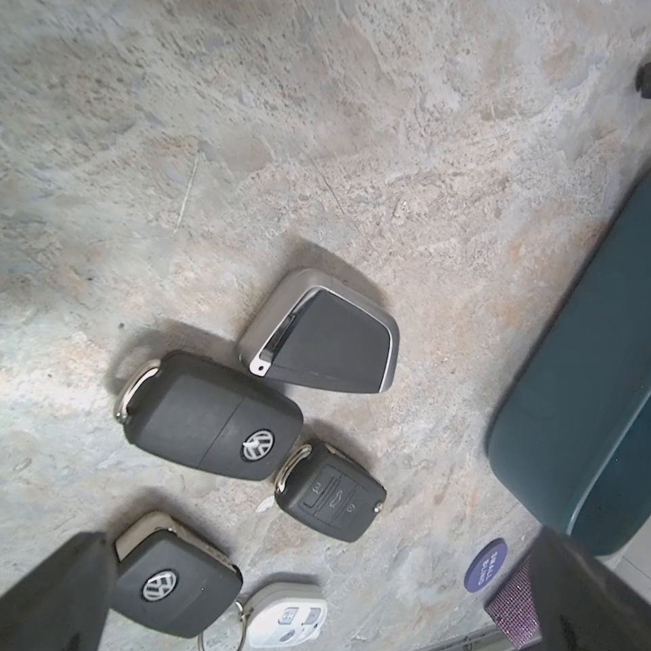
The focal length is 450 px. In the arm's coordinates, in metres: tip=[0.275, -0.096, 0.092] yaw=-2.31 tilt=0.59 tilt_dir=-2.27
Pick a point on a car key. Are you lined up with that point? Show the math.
Car key: at (199, 414)
Where the gripper would land: (209, 380)
Error right in the image ~ -0.005 m
Error up in the image ~ -0.010 m
Image right, in the arm's axes = (cos(yaw), sin(yaw)) = (cos(-2.31), sin(-2.31)) = (-0.674, -0.739)
Image up, in the arm's axes = (-sin(yaw), cos(yaw)) = (0.739, -0.674)
Move = error right * image right + error up * image up = -0.005 * (-0.674, -0.739) + (-0.010) * (0.739, -0.674) = (-0.004, 0.010) m
Target = tip + move = (0.275, -0.096) + (-0.004, 0.010) = (0.271, -0.086) m
Length of the move = sqrt((-0.004)**2 + 0.010**2) = 0.011 m
Lined up (within 0.02 m)? 0.011 < 0.02, so yes
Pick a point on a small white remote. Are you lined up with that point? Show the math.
Small white remote: at (284, 608)
Where the gripper would land: (209, 380)
Error right in the image ~ 0.023 m
Error up in the image ~ -0.138 m
Image right, in the arm's axes = (cos(yaw), sin(yaw)) = (cos(-2.31), sin(-2.31)) = (-0.674, -0.739)
Image up, in the arm's axes = (-sin(yaw), cos(yaw)) = (0.739, -0.674)
Move = error right * image right + error up * image up = 0.023 * (-0.674, -0.739) + (-0.138) * (0.739, -0.674) = (-0.117, 0.076) m
Target = tip + move = (0.275, -0.096) + (-0.117, 0.076) = (0.158, -0.020) m
Length of the move = sqrt((-0.117)**2 + 0.076**2) = 0.140 m
Lined up (within 0.02 m)? 0.140 >= 0.02, so no
